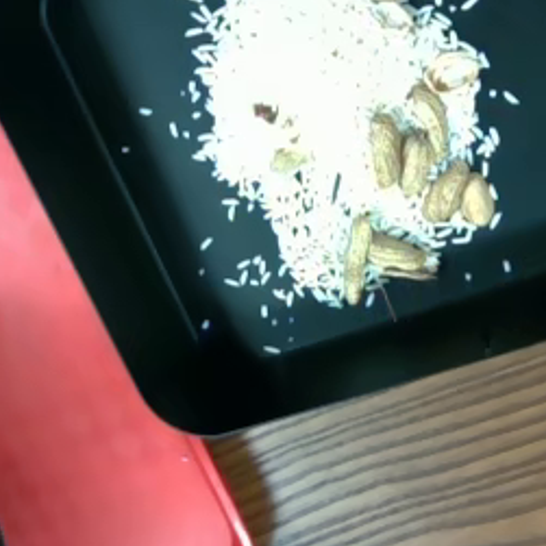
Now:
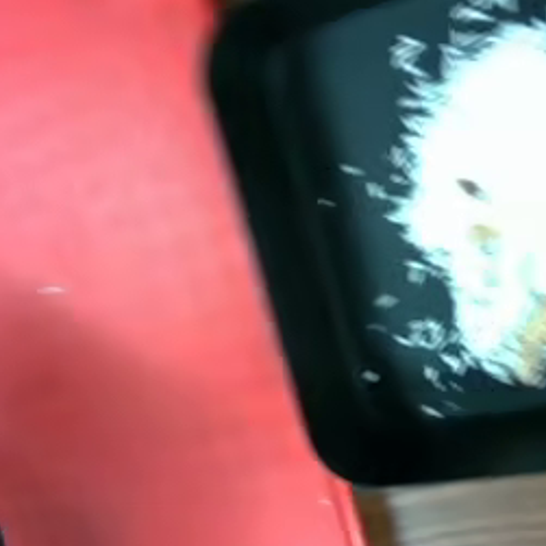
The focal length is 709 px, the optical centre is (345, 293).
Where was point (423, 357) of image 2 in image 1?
[255, 296]
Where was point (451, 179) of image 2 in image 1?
[247, 106]
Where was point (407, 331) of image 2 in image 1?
[236, 272]
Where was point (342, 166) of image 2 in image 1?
[141, 109]
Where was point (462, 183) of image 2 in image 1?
[258, 109]
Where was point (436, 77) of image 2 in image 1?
[218, 1]
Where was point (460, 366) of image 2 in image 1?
[292, 299]
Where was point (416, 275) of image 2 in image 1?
[234, 212]
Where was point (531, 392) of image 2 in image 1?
[361, 312]
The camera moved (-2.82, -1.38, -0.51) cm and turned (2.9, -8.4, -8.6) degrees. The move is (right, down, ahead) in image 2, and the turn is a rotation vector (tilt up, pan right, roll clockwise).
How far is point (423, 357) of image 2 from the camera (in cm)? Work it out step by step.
Match in image 1: (255, 296)
Lens distortion: small
Without the rotation = (255, 296) rotated by (-2.9, 8.4, 8.6) degrees = (357, 326)
Shift in x = 357 - 423 = -66 px
Pixels from centre = 357 - 345 = 12 px
Depth = (focal length * move right - pixels from centre * move ahead) / shift = (709 * (-2.82) - 12 * (-0.51)) / (-66) = (-1999.38 - (-6.12)) / (-66) = -1993.26 / (-66) = 30.2 cm
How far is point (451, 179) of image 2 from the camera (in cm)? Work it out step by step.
Match in image 1: (247, 106)
Lens distortion: small
Without the rotation = (247, 106) rotated by (-2.9, 8.4, 8.6) degrees = (378, 140)
Shift in x = 378 - 451 = -73 px
Pixels from centre = 378 - 345 = 33 px
Depth = (focal length * move right - pixels from centre * move ahead) / shift = (709 * (-2.82) - 33 * (-0.51)) / (-73) = (-1999.38 - (-16.83)) / (-73) = -1982.55 / (-73) = 27.2 cm
